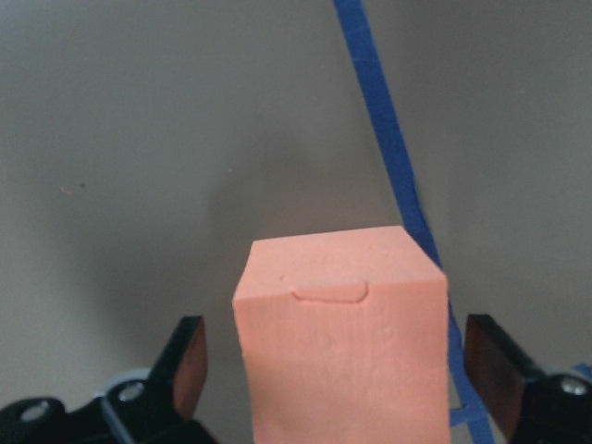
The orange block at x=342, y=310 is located 4.0 centimetres from the end effector's fingertips.
